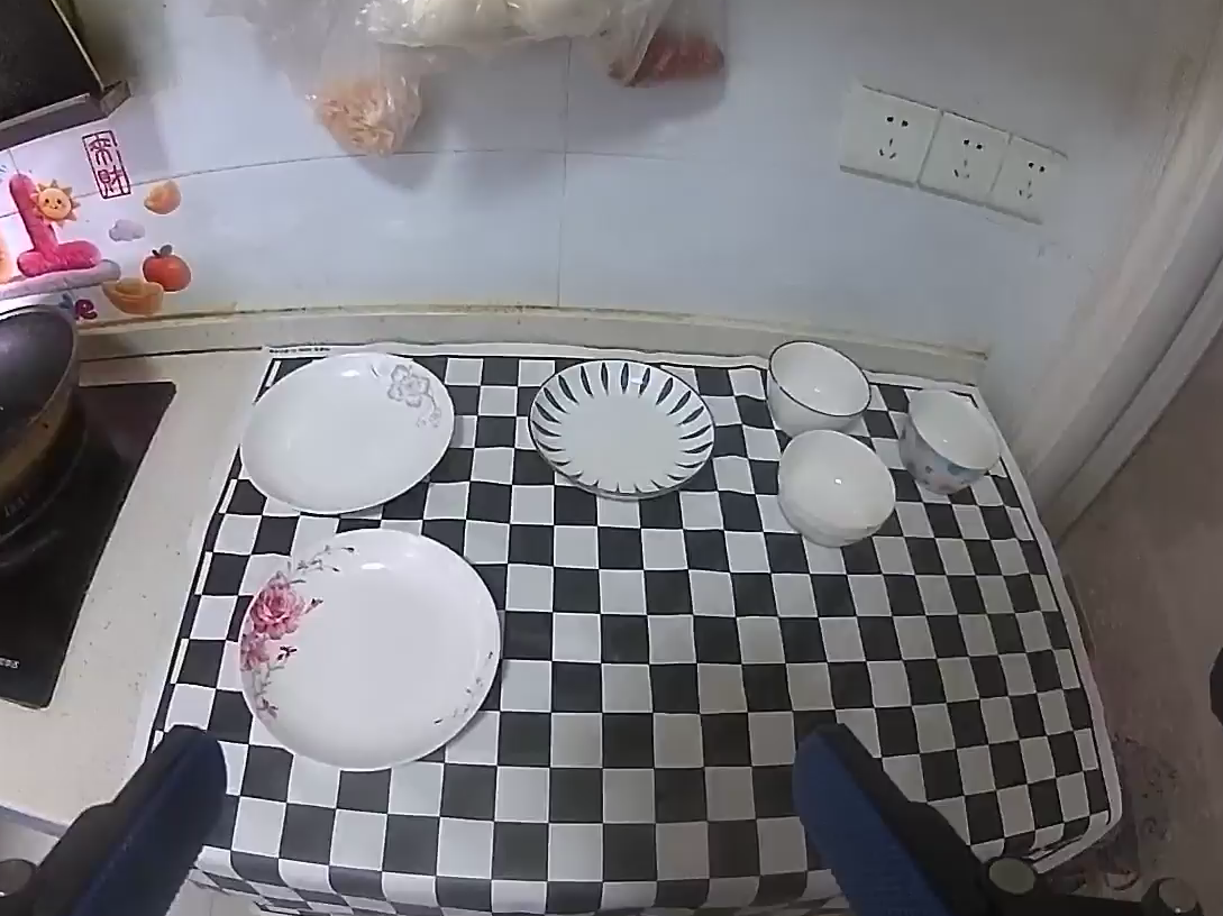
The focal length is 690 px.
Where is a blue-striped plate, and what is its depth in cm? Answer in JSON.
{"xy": [622, 431], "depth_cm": 70.0}
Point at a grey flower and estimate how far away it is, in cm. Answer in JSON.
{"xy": [349, 431], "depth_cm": 70.2}
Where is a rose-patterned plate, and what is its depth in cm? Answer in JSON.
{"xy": [372, 648], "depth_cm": 55.8}
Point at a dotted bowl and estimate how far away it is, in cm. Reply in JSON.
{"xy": [950, 442], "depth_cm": 65.0}
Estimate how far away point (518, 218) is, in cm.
65.4
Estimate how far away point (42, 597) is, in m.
0.580
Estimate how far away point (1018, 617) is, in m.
0.567
